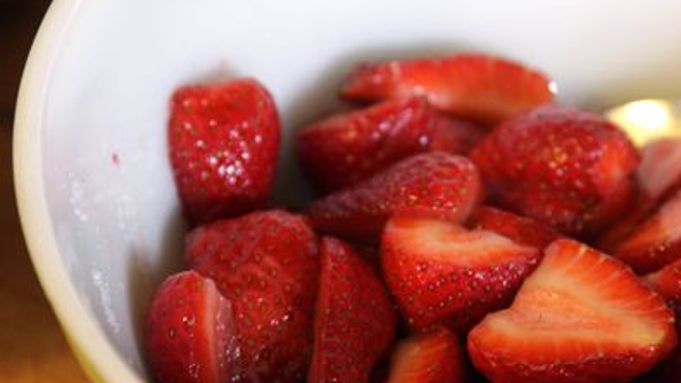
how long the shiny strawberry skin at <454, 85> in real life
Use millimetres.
about 45 millimetres
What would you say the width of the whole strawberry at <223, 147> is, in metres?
about 0.03 metres
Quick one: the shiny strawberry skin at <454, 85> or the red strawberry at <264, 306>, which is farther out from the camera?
the shiny strawberry skin
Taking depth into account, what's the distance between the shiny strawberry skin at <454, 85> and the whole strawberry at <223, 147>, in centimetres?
about 7 centimetres
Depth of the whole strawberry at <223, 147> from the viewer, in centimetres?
about 34 centimetres
